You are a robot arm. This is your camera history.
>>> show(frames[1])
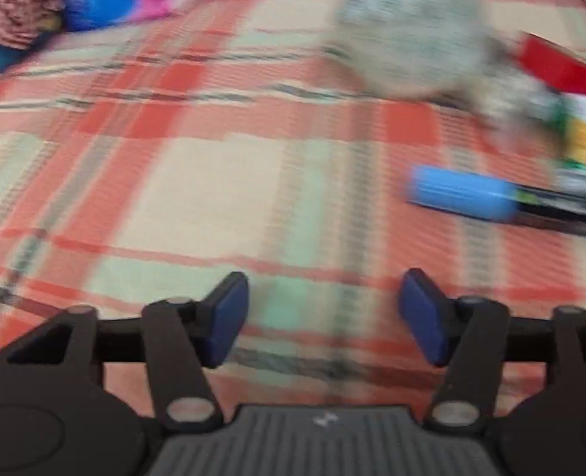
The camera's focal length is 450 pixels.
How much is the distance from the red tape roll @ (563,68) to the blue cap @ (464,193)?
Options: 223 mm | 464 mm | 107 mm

107 mm

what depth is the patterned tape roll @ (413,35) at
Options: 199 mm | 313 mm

199 mm

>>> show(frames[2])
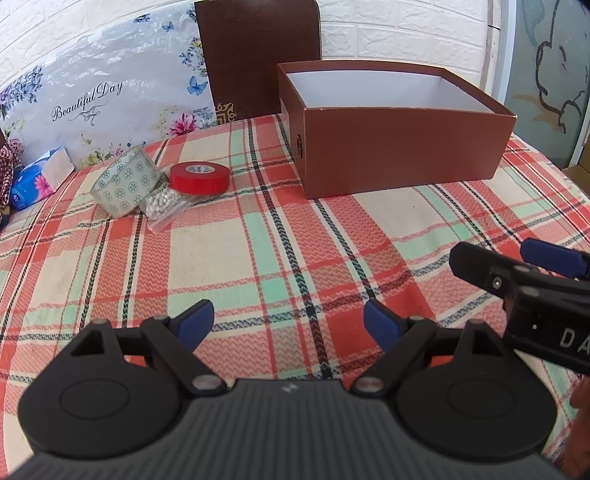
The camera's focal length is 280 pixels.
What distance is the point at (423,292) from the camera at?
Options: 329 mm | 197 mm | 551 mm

197 mm

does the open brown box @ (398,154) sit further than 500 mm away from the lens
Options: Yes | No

No

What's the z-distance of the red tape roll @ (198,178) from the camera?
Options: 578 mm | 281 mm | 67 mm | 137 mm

281 mm

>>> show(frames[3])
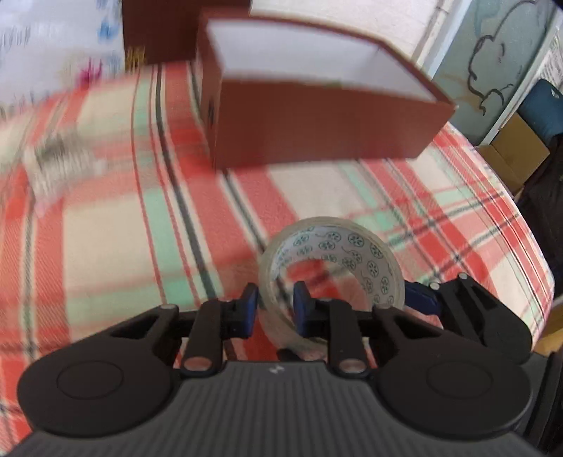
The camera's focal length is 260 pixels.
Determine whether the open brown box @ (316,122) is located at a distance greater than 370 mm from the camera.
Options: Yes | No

No

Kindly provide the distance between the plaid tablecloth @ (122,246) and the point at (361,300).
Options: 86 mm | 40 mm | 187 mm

187 mm

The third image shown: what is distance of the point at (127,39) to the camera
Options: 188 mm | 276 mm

276 mm

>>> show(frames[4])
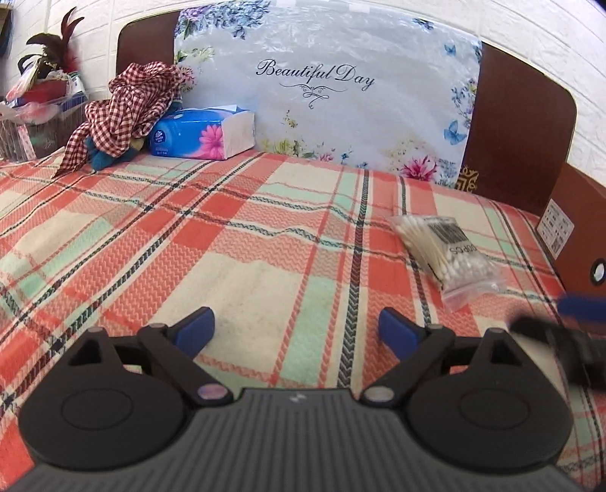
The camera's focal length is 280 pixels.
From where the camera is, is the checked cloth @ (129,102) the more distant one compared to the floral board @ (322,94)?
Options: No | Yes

No

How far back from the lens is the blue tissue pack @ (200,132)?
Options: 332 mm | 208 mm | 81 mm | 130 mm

332 mm

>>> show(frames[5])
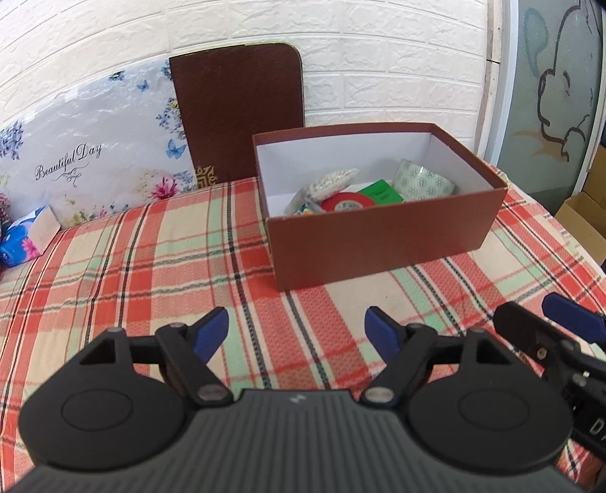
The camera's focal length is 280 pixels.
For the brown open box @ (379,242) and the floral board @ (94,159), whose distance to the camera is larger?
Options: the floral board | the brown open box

the floral board

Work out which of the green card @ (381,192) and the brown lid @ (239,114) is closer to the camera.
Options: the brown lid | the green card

the green card

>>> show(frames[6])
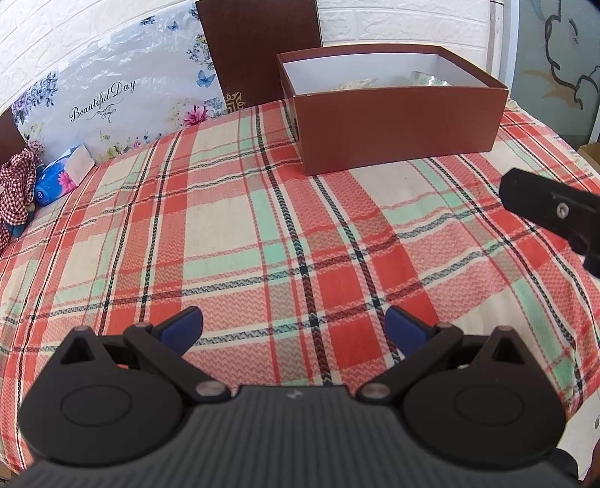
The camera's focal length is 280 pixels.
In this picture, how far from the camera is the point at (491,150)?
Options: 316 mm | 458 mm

316 mm

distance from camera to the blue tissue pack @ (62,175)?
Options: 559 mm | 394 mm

394 mm

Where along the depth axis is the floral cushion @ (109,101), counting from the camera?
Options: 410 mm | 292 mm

410 mm

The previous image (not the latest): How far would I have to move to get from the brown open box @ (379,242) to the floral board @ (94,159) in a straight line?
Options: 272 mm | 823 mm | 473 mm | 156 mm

473 mm

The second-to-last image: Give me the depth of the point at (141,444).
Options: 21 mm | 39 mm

39 mm

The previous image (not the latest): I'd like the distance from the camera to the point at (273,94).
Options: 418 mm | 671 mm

418 mm

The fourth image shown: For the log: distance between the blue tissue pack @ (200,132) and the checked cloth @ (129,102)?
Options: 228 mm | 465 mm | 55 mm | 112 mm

112 mm

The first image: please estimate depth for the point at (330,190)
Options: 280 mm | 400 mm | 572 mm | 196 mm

196 mm

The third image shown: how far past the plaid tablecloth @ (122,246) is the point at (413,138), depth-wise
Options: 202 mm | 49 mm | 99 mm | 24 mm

99 mm

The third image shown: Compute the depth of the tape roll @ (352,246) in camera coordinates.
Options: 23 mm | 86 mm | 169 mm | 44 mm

169 mm

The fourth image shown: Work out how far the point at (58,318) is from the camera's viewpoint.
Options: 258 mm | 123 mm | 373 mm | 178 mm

123 mm

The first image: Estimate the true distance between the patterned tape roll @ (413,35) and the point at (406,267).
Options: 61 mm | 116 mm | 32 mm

116 mm

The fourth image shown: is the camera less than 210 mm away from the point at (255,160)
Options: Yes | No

No

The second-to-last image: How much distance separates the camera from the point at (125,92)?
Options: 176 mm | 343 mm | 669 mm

343 mm

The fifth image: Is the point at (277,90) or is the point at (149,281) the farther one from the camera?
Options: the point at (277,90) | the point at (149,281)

the point at (277,90)

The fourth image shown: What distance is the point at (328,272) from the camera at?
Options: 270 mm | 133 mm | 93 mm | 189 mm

189 mm

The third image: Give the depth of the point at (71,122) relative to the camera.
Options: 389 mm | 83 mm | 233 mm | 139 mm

233 mm

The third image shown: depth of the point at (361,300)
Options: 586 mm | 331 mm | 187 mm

187 mm

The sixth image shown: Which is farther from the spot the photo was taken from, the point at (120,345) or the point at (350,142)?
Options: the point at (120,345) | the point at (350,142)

the point at (350,142)

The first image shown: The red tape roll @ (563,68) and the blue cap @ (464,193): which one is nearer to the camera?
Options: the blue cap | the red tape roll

the blue cap

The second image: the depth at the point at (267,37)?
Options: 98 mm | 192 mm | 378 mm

378 mm

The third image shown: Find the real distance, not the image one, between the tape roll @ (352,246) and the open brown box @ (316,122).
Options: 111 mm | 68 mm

111 mm

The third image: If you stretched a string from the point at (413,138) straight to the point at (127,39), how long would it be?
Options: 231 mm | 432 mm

432 mm

